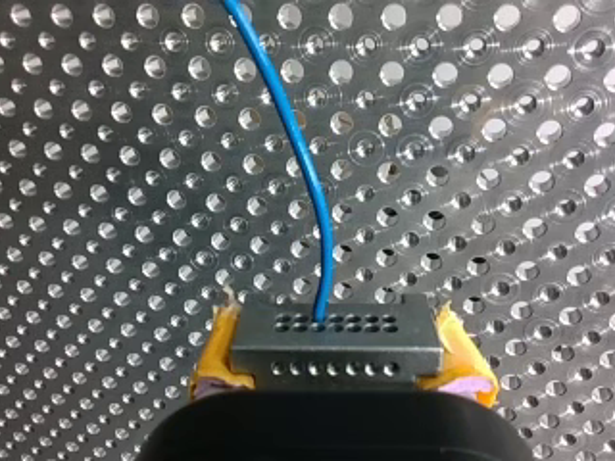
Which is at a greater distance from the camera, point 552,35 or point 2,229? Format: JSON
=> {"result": "point 2,229"}
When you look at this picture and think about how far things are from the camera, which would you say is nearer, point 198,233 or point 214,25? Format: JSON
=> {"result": "point 214,25"}
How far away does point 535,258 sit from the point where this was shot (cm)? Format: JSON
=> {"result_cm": 24.1}
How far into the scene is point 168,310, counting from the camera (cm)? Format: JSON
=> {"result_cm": 30.6}
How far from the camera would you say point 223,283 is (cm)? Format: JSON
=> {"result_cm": 29.0}
